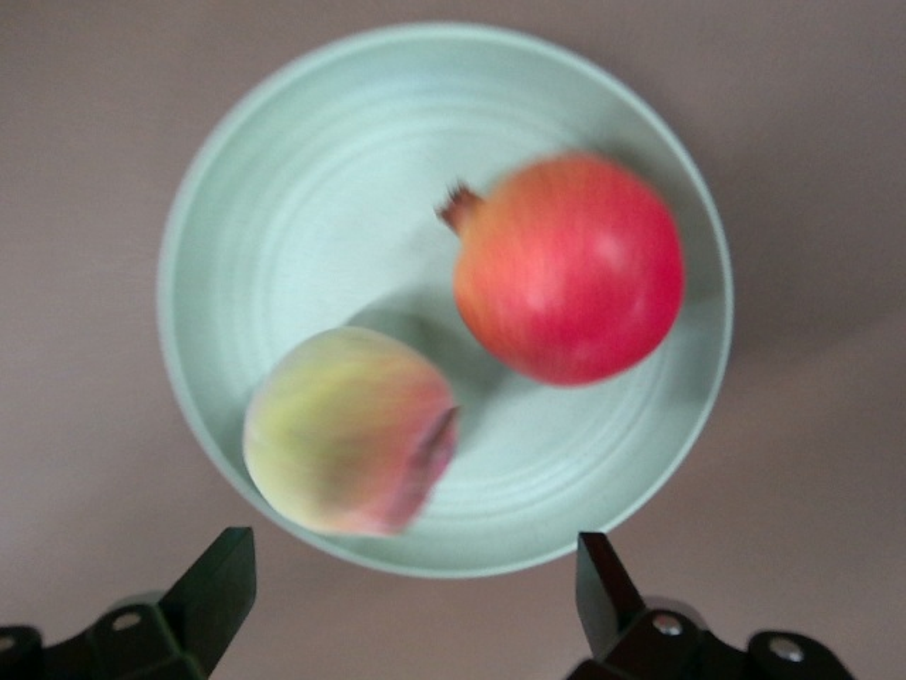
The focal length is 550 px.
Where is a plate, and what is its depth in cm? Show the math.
Position in the image: (285, 213)
Endpoints: (157, 301), (732, 301)
Apparent size = 732 - 157 = 575 px
Real size: about 22.9 cm
Distance from the camera = focal length * real size / apparent size = 550 * 22.9 / 575 = 21.9 cm
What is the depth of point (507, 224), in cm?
16.7
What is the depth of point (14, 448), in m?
0.271
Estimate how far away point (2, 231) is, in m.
0.239
